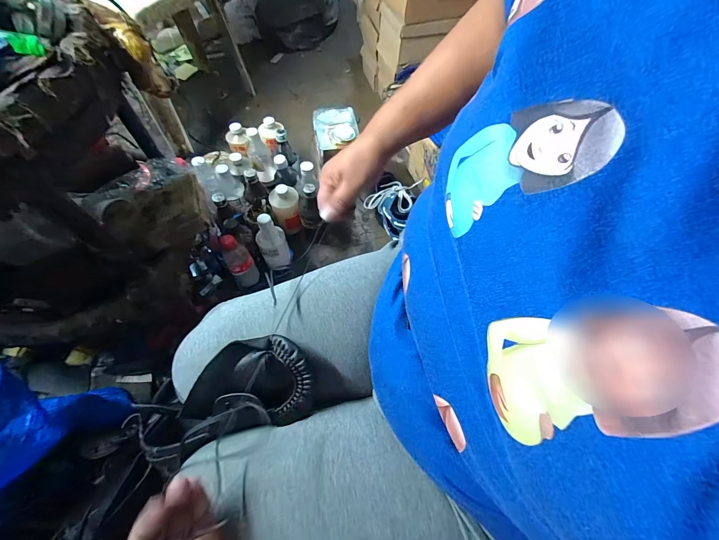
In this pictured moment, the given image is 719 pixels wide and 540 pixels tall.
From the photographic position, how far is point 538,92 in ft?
0.482

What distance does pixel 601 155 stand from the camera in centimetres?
13.0

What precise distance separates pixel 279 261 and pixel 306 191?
7.35 inches

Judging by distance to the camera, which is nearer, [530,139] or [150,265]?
[530,139]

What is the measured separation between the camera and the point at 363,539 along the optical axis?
0.767 feet

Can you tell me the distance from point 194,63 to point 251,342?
4.620 ft

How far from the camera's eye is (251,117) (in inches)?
45.03

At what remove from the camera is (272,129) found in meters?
0.905

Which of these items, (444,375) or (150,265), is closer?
(444,375)

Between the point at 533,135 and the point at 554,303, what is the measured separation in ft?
0.255

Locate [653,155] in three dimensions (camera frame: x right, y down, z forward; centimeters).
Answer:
(11.4, -4.5, 12.1)

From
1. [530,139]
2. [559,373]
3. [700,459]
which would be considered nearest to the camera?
[700,459]

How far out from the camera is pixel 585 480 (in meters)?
0.108

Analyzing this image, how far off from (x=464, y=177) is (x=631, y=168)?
2.71 inches

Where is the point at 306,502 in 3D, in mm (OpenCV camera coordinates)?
(-41, 181, 243)

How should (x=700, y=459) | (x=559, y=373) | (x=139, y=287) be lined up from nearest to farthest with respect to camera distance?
(x=700, y=459) → (x=559, y=373) → (x=139, y=287)

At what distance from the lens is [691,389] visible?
9.5 cm

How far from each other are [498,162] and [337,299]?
0.212 meters

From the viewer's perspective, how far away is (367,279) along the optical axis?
334mm

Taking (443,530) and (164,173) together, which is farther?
(164,173)

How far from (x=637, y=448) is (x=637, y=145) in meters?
0.112

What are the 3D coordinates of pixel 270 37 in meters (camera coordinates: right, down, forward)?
(-0.372, -0.971, 1.298)

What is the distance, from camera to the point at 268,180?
3.190ft
